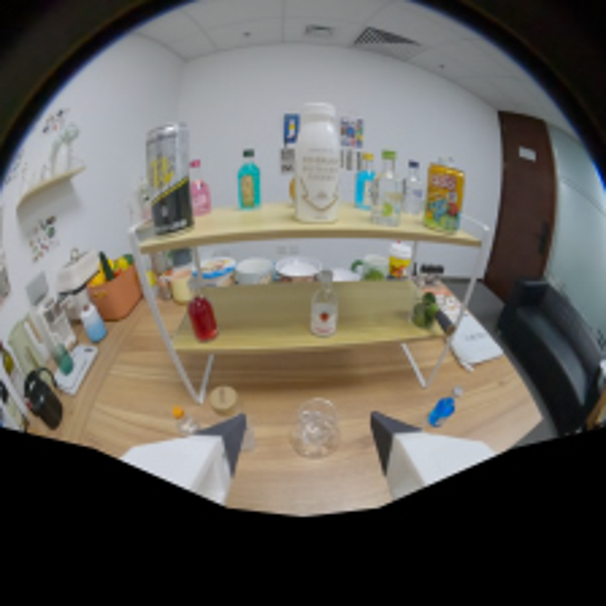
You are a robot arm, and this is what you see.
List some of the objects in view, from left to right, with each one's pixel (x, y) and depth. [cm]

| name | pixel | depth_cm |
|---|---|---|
| black and silver can | [166, 147] | 18.4 |
| clear glass bottle | [185, 426] | 30.7 |
| clear glass bottle | [201, 193] | 32.5 |
| red liquid bottle | [201, 315] | 31.9 |
| round wooden lid | [223, 399] | 27.5 |
| clear glass bottle | [250, 174] | 31.5 |
| two-tier wooden shelf | [263, 317] | 39.9 |
| clear glass cup | [315, 434] | 30.6 |
| white bottle | [317, 150] | 21.3 |
| clear glass bottle | [323, 301] | 32.6 |
| clear glass bottle | [363, 179] | 32.9 |
| clear glass bottle | [388, 188] | 24.1 |
| clear glass bottle | [415, 190] | 33.1 |
| blue plastic object | [445, 407] | 33.6 |
| yellow drink can | [445, 182] | 22.9 |

